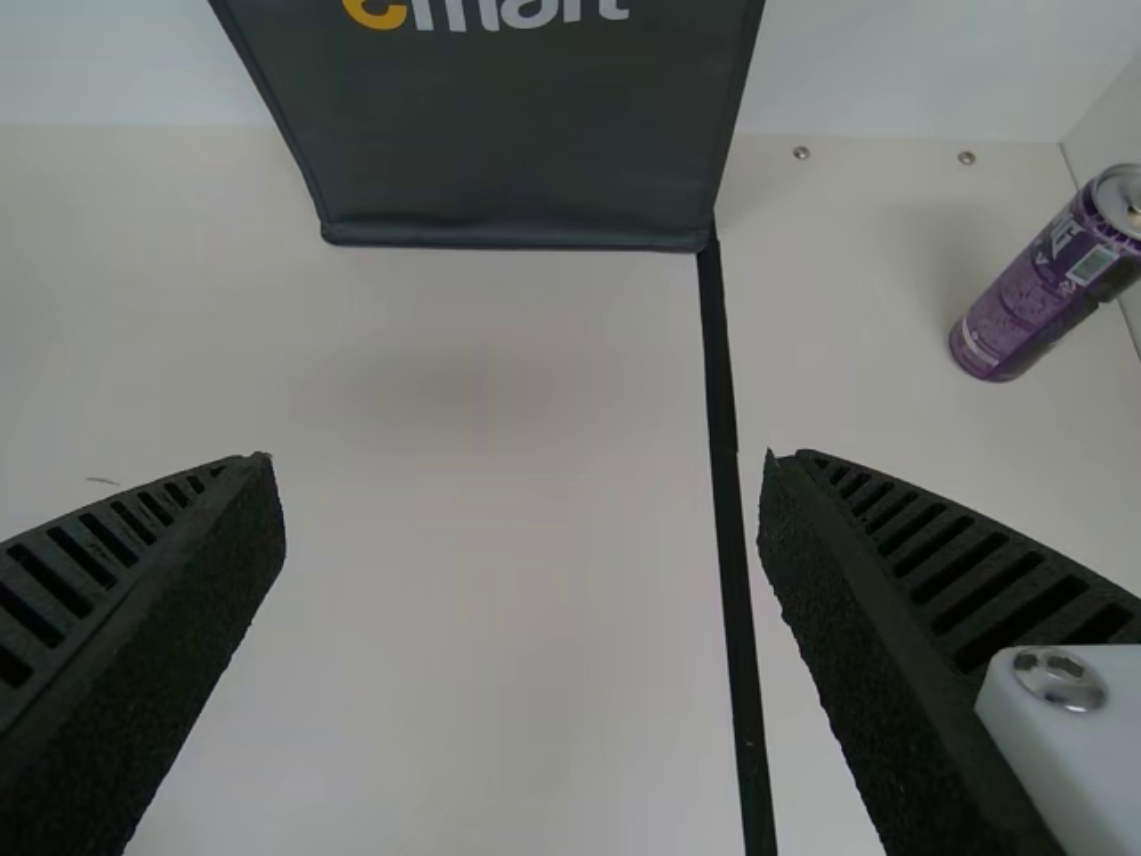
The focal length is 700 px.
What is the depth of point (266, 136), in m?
0.59
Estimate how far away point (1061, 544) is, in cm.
45.0
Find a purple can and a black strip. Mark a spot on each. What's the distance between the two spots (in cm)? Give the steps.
Purple can: pixel (1083, 259), depth ≈ 38.5 cm
Black strip: pixel (715, 325), depth ≈ 51.4 cm
Gap in the image plane ≈ 18.0 cm
Depth gap = 51.4 − 38.5 = 12.9 cm
Straight-line distance = √(gap in the image plane² + depth gap²) = √(18.0² + 12.9²) = 22.1 cm
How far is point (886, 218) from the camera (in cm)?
56.1
